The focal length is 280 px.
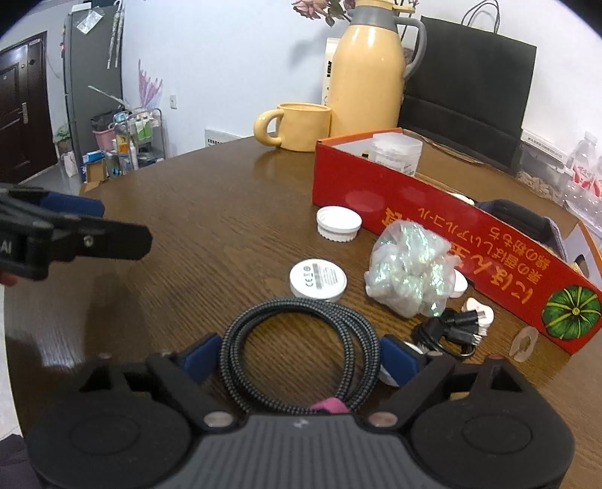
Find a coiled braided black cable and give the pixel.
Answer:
(301,339)

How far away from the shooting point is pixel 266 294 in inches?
7.66

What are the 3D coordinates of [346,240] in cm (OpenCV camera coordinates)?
(3.9, -2.7, 24.7)

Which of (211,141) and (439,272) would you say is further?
(211,141)

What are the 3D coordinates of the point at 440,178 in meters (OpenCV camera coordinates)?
(0.218, -0.147, 0.388)

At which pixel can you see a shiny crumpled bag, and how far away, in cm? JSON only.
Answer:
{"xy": [410, 275], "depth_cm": 16.0}

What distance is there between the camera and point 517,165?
378 mm

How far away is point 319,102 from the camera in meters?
0.729

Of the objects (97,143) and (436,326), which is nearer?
(436,326)

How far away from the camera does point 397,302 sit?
16.8cm

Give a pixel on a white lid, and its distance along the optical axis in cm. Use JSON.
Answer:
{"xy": [339, 223], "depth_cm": 24.3}

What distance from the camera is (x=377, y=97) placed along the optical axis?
39.7 centimetres

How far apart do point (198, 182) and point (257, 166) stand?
0.302 feet

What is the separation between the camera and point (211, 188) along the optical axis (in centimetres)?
31.8

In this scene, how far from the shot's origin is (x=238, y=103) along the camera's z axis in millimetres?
941

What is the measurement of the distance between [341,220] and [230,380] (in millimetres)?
172

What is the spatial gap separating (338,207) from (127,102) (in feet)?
8.077

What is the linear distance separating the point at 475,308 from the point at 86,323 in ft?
0.958

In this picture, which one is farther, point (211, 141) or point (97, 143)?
point (97, 143)

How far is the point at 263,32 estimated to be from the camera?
700 mm

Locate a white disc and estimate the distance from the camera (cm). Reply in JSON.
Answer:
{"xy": [318, 279], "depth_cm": 19.5}

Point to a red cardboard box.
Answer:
(433, 226)
